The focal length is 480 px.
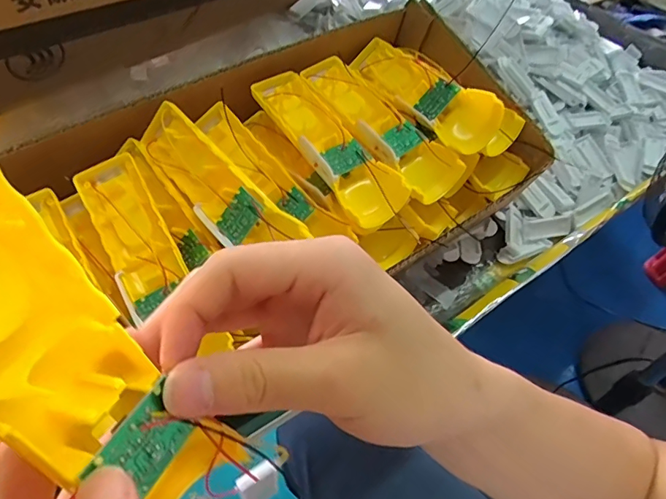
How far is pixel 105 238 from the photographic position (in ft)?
1.063

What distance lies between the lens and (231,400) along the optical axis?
6.12 inches

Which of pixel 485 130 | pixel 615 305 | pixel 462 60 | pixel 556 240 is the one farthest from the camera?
pixel 615 305

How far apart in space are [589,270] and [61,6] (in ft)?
4.723

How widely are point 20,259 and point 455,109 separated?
1.192 feet

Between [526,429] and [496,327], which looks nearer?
[526,429]

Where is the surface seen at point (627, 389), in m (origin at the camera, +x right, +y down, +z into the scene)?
(0.496, 0.235, 0.812)

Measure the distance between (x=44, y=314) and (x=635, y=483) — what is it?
33.3cm

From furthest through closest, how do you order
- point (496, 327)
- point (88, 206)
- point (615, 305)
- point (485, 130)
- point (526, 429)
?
1. point (496, 327)
2. point (615, 305)
3. point (485, 130)
4. point (88, 206)
5. point (526, 429)

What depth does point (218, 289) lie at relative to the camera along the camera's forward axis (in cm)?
16.4

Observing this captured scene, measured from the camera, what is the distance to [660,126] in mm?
596

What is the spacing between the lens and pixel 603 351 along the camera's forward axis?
141.9cm

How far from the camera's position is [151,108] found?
1.217ft

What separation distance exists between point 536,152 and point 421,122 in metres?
0.107

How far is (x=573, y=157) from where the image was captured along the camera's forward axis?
528mm

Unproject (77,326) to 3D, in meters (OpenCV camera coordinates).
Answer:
(-0.076, 0.023, 0.144)

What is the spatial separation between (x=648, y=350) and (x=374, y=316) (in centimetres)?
149.4

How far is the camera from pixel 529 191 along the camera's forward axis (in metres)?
0.502

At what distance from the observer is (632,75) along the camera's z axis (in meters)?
0.618

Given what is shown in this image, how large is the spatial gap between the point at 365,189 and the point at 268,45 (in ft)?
0.892

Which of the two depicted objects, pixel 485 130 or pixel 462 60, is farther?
pixel 462 60

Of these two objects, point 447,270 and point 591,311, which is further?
point 591,311

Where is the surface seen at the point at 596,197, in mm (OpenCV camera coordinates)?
(281, -55, 513)
